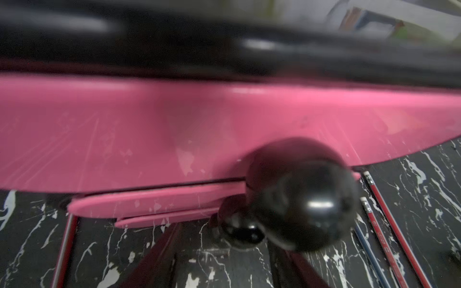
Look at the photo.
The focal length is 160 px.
How far into the scene is the blue pencil at [359, 233], counting from the camera? I need it in centimetres.
=> Around 20.1 cm
Is the blue pencil at [359, 233] leftward or rightward of the gripper?
=> Right
Going by the picture from the wrist, should the gripper shift up or shift down to point at the blue pencil at [359, 233]?
=> Down
